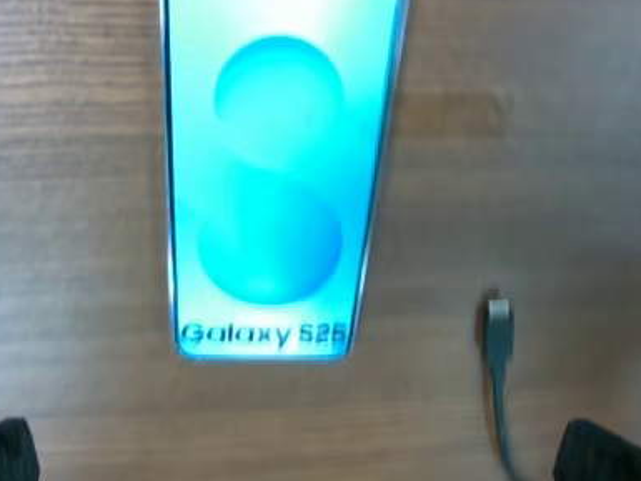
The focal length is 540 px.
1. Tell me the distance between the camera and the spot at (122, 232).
0.188 m
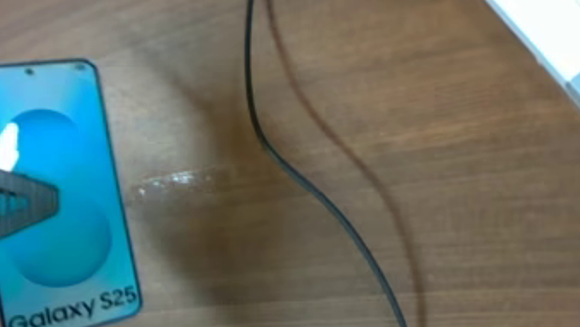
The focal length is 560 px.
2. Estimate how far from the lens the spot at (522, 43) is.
0.301 m
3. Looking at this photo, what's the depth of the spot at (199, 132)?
0.382 m
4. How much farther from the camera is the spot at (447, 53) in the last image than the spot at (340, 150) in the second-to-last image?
0.137 m
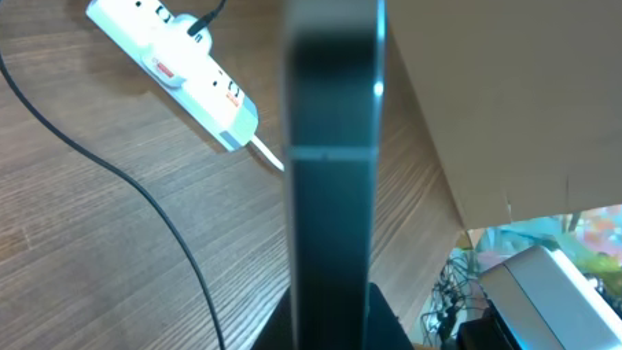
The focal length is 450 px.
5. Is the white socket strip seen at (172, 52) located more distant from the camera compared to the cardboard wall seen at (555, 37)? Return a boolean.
false
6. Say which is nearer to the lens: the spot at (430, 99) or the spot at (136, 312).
the spot at (136, 312)
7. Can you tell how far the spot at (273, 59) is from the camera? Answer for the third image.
0.607 m
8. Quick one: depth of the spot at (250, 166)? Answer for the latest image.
0.536 m
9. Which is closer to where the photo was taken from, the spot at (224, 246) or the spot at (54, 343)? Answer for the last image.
the spot at (54, 343)
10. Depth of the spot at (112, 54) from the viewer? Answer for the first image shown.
0.162 m
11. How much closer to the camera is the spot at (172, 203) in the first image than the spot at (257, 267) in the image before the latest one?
0.177 m
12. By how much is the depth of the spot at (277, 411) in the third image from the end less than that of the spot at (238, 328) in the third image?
0.242 m
